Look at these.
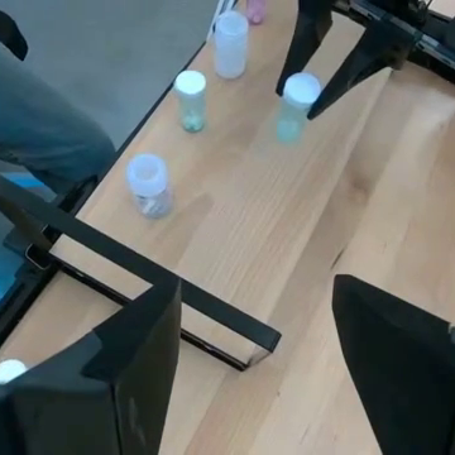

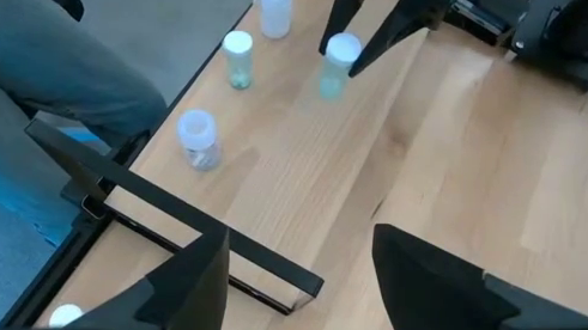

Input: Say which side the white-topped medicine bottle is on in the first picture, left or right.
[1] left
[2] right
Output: [1] left
